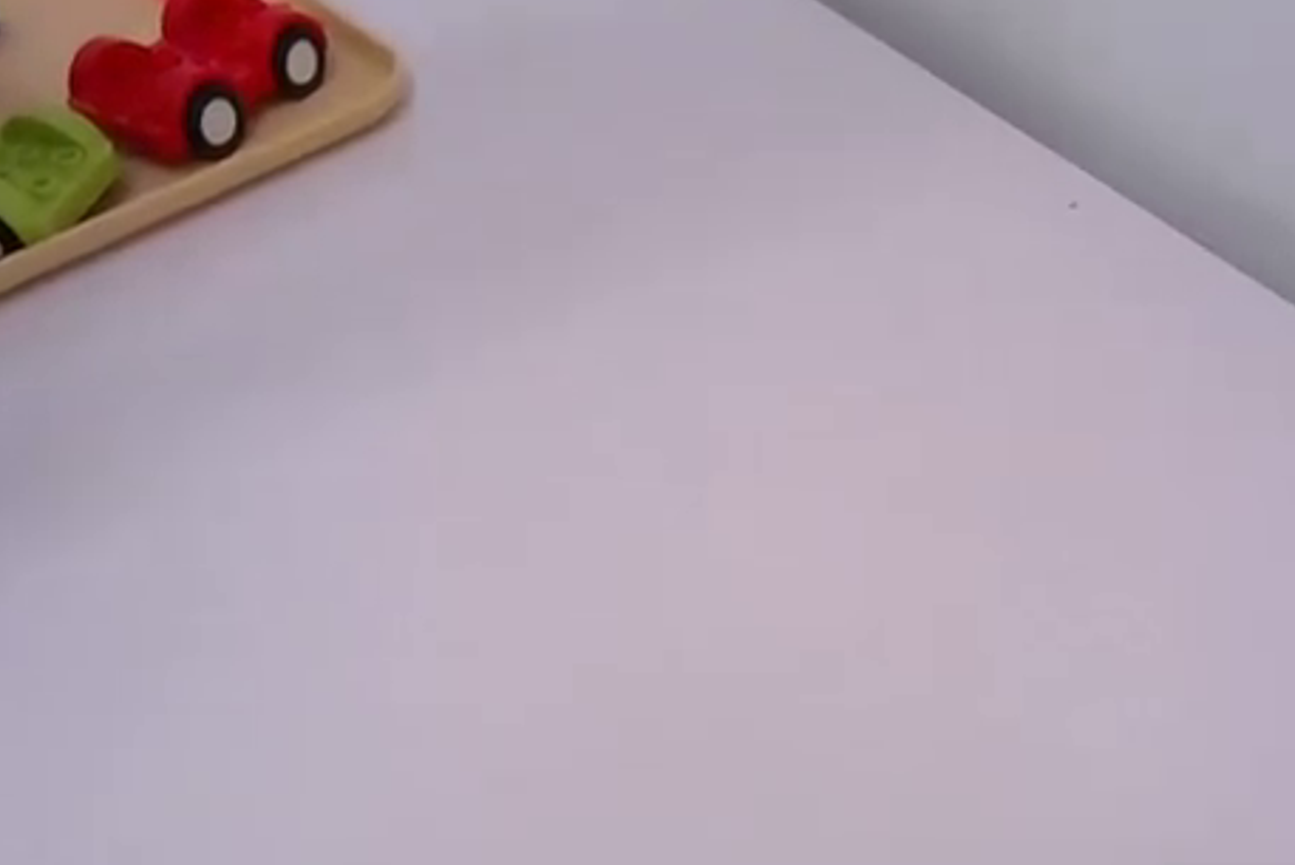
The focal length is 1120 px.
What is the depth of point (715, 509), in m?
0.33
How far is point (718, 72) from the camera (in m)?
0.48
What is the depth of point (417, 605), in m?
0.31
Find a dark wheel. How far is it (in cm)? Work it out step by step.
Location: (216, 112)
Edges: (215, 83), (215, 160)
Size in pixels = 160 - 83 = 77 px
True size ~ 2.8 cm
Distance from the camera = focal length * true size / size in pixels = 1120 * 2.8 / 77 = 40.7 cm
